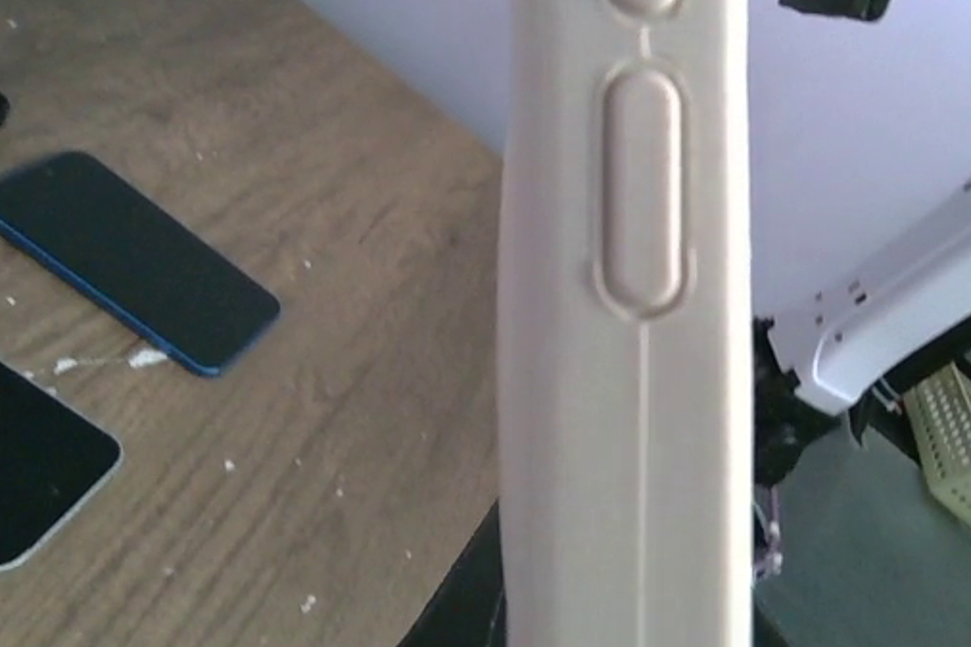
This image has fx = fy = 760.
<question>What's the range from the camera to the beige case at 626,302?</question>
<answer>0.059 metres.</answer>
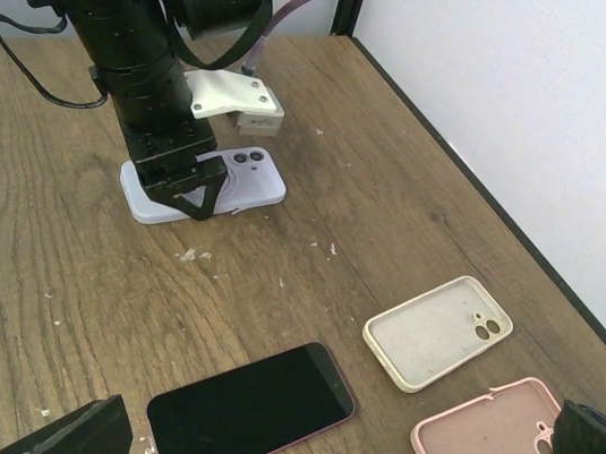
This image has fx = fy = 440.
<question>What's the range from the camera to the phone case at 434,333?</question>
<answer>0.422 metres.</answer>
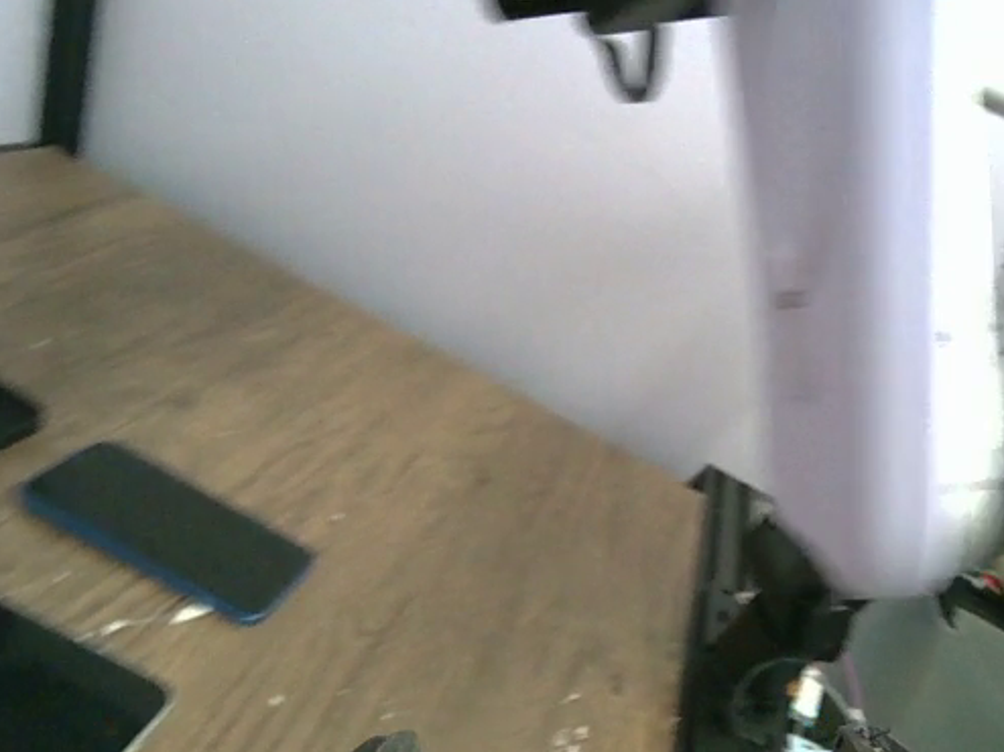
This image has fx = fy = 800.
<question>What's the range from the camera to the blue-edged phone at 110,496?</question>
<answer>0.450 metres.</answer>
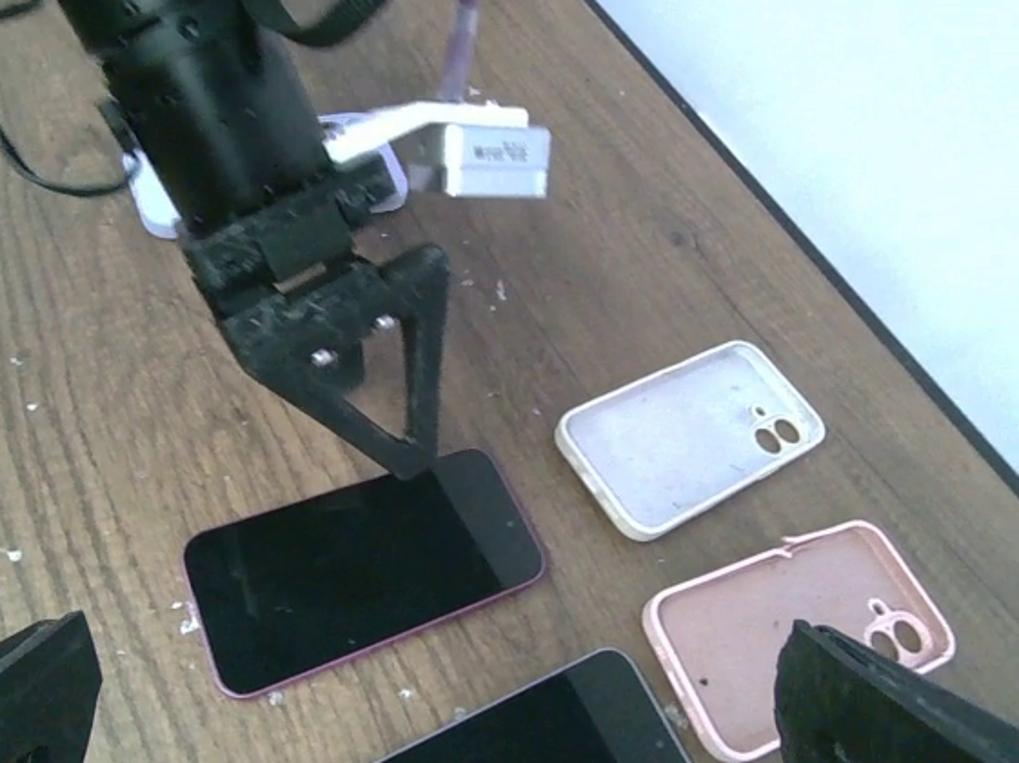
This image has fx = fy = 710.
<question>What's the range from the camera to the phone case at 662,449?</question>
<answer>0.372 metres.</answer>
